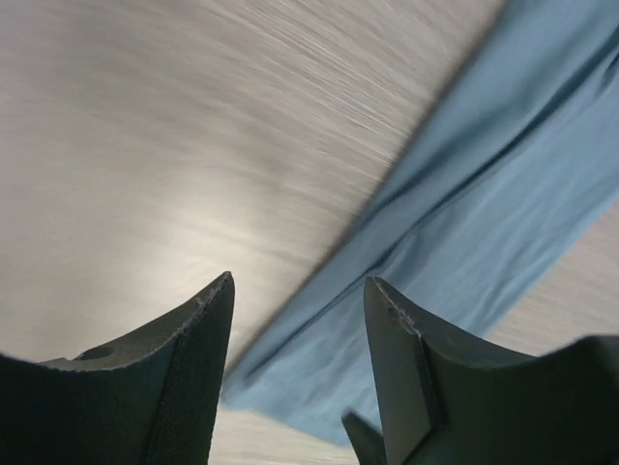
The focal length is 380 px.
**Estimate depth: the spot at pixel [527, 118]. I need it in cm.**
28.6

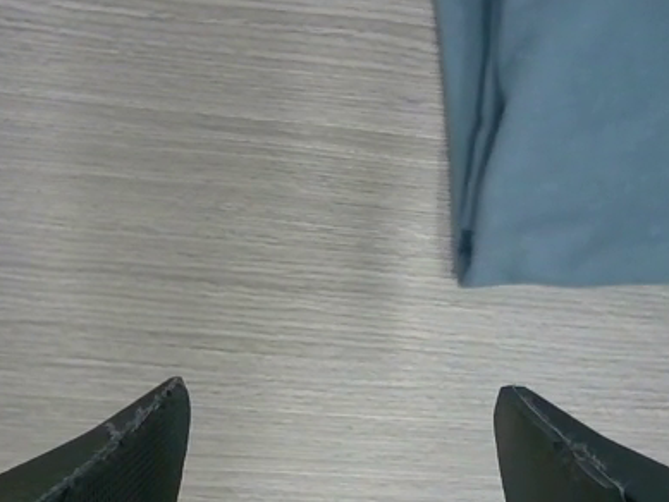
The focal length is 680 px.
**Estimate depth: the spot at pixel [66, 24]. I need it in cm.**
28.7

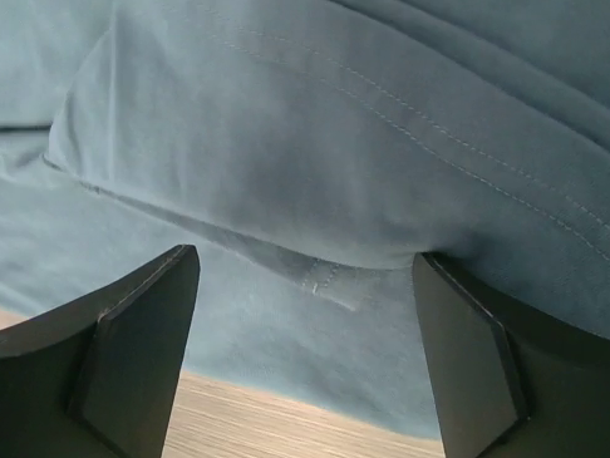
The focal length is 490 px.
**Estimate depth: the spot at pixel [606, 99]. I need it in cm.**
10.9

